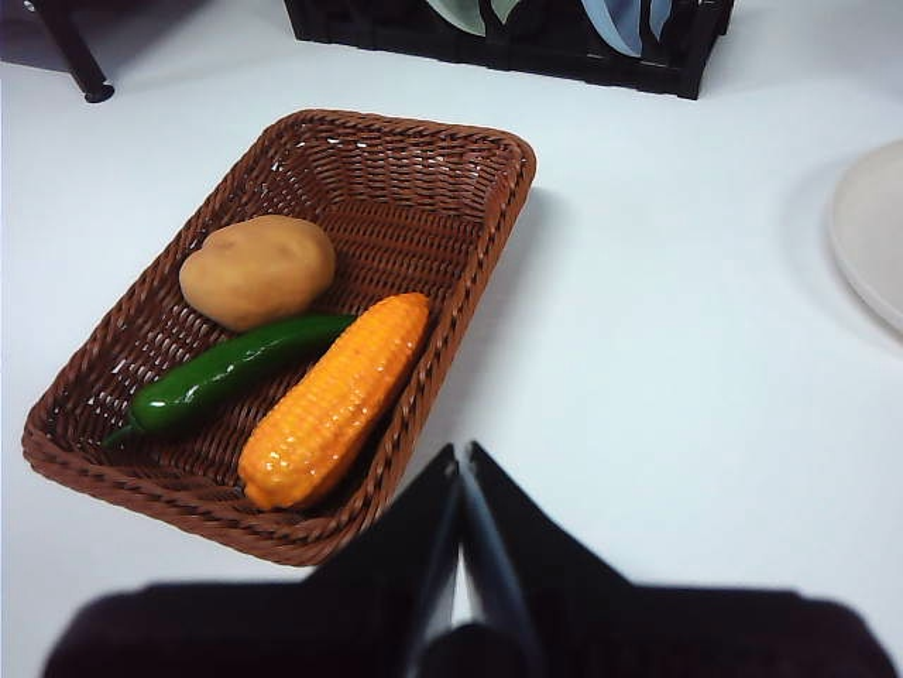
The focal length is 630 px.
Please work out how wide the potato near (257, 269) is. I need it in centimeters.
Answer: 6.1
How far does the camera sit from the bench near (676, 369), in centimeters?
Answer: 37.8
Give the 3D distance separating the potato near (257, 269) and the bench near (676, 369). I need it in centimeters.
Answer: 25.0
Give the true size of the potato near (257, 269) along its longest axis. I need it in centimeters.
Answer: 9.0
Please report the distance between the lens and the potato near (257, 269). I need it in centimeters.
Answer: 35.8
